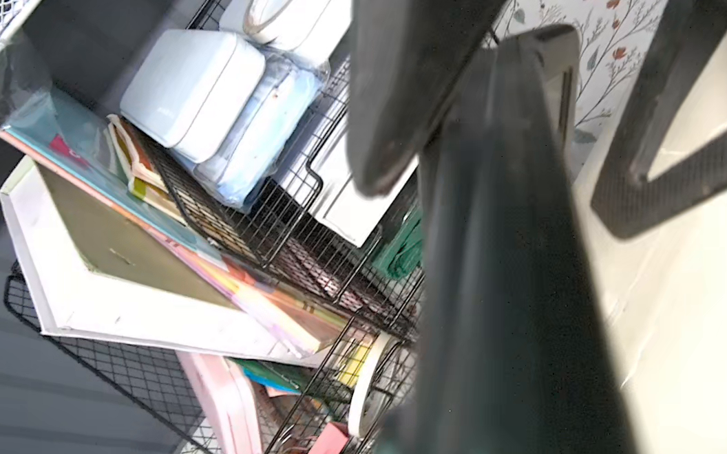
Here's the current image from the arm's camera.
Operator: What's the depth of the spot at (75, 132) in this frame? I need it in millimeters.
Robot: 417 mm
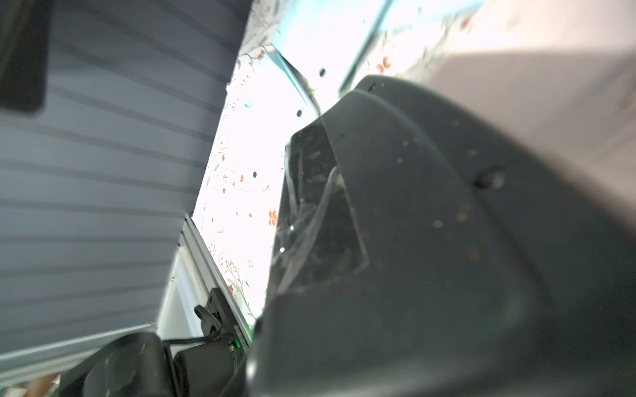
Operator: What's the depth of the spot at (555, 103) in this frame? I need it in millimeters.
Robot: 101 mm
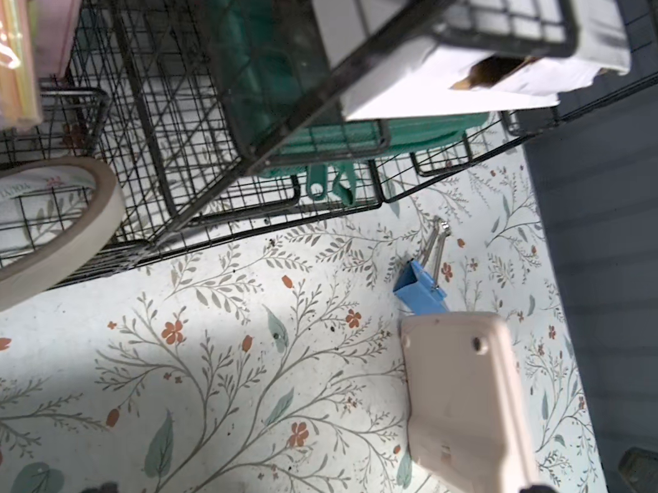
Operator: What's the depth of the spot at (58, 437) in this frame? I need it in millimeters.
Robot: 191 mm
